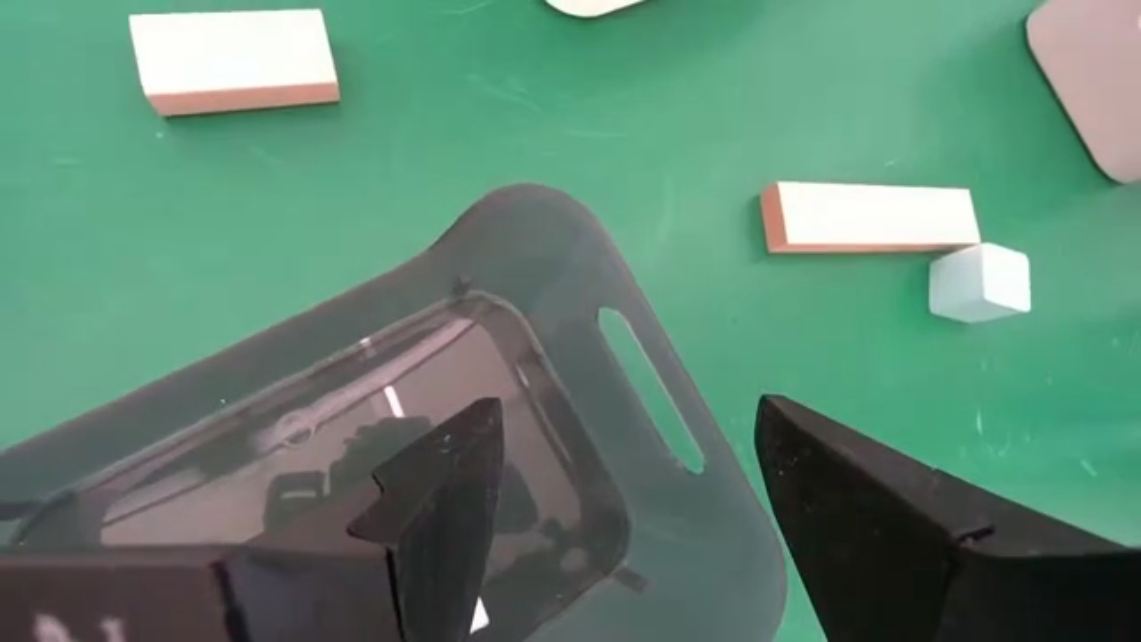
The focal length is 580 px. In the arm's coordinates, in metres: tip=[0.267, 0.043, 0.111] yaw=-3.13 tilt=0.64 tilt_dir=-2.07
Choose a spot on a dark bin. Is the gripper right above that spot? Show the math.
Dark bin: at (537, 382)
Spot straight below the gripper: (496, 436)
Offset right in the picture ≈ 0.015 m
Offset up in the picture ≈ 0.021 m
Picture right, in the arm's axes = (cos(yaw), sin(yaw)) = (cos(-3.13), sin(-3.13)) = (-1.000, -0.012)
Picture up, in the arm's axes = (-sin(yaw), cos(yaw)) = (0.012, -1.000)
Move = offset right × picture right + offset up × picture up = 0.015 × (-1.000, -0.012) + 0.021 × (0.012, -1.000) = (-0.015, -0.021) m
Goal = tip + move = (0.267, 0.043) + (-0.015, -0.021) = (0.252, 0.022) m
Length of the move = √((-0.015)² + (-0.021)²) = 0.026 m
Lined up (within 0.02 m)? 0.026 ≥ 0.02, so no
